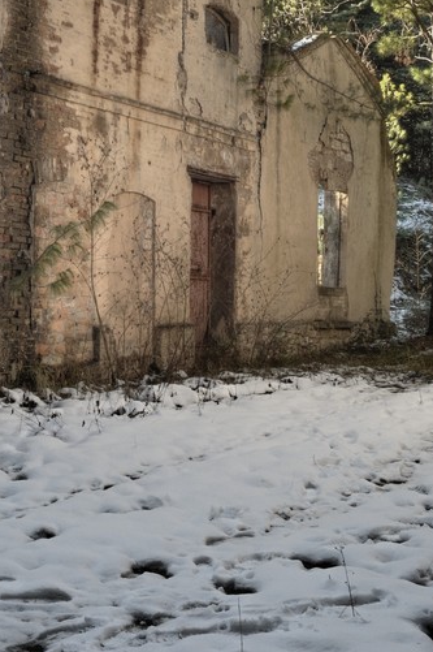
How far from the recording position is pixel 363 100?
1601cm

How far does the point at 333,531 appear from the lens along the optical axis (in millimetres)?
4353

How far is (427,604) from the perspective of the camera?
3343 mm

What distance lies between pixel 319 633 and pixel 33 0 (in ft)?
24.8

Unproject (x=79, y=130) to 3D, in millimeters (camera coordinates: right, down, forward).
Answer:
(-1557, -2227, 9340)

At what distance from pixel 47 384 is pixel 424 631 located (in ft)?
19.8

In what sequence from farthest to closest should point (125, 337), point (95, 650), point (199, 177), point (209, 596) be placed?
point (199, 177) > point (125, 337) > point (209, 596) > point (95, 650)

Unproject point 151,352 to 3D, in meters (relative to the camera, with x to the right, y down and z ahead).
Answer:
(-0.82, 0.31, 10.66)

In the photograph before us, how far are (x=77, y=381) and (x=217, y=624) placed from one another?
6.19 meters

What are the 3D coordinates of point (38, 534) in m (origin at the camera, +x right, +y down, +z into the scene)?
(-0.88, 1.01, 4.22)

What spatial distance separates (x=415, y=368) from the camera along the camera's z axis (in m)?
11.9

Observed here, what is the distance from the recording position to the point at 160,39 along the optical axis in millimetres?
10703

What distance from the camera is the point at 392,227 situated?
17.3 meters

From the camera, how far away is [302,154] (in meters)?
14.2

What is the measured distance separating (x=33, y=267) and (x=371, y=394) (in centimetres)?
383

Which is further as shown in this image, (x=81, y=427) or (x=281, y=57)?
(x=281, y=57)

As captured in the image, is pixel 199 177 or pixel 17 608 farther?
pixel 199 177

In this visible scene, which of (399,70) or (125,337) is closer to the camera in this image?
(125,337)

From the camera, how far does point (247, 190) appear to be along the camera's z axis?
12.8 meters

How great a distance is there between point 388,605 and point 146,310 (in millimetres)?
7490

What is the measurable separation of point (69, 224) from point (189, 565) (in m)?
5.91

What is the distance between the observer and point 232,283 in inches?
490

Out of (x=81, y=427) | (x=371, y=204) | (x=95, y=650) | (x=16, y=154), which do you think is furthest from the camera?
(x=371, y=204)
